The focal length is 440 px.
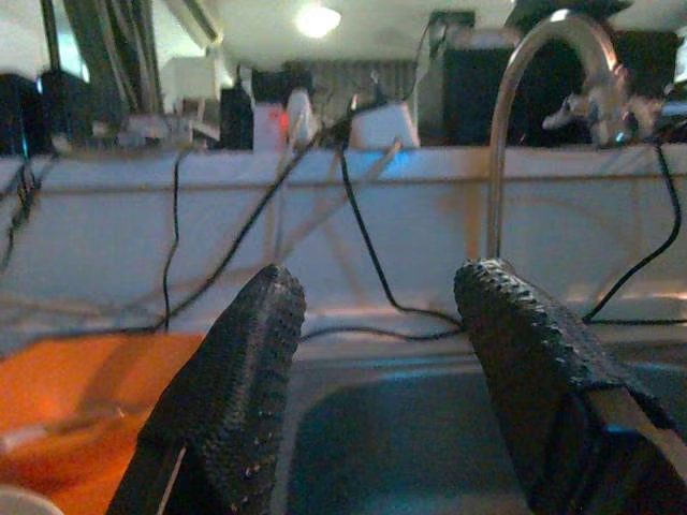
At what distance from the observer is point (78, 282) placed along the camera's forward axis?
498 millimetres

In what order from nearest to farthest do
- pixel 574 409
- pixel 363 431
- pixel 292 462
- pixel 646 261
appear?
1. pixel 574 409
2. pixel 292 462
3. pixel 363 431
4. pixel 646 261

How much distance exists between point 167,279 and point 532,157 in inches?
17.25

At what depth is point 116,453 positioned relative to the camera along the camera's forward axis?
289 mm

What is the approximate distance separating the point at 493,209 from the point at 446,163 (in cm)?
7.4

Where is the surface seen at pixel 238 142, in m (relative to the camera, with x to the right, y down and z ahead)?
(-0.135, -0.145, 0.545)

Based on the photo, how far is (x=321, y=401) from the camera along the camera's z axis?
41.3 centimetres

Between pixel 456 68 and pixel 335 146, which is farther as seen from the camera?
pixel 456 68

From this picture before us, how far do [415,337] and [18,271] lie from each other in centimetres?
46.6

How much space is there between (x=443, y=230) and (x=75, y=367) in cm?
39.7

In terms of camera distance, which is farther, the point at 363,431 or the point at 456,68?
the point at 456,68

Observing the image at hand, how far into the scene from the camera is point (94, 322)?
498mm

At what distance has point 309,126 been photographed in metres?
0.51

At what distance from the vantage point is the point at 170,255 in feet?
1.61

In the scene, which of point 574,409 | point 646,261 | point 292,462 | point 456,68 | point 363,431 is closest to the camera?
point 574,409

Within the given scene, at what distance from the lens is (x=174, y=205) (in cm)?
48.3

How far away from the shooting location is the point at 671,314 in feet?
1.84

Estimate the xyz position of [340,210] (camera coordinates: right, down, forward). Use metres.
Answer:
(-0.007, -0.054, 0.500)

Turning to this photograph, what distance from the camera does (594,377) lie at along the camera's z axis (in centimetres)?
6.3

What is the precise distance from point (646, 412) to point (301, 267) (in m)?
0.47

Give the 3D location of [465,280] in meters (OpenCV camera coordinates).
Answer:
(0.029, 0.005, 0.105)

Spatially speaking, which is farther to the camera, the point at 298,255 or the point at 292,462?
the point at 298,255

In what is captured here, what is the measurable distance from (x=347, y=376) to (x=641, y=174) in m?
0.42
